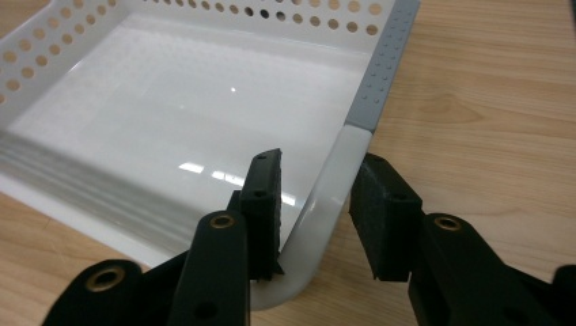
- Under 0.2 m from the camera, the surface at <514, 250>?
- yes
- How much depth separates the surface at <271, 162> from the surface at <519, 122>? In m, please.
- 0.096 m
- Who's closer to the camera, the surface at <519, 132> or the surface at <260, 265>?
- the surface at <260, 265>
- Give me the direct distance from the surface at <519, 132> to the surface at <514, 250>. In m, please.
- 0.080 m
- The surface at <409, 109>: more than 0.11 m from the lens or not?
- yes
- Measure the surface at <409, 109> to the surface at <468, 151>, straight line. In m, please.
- 0.047 m
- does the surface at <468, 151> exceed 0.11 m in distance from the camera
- yes
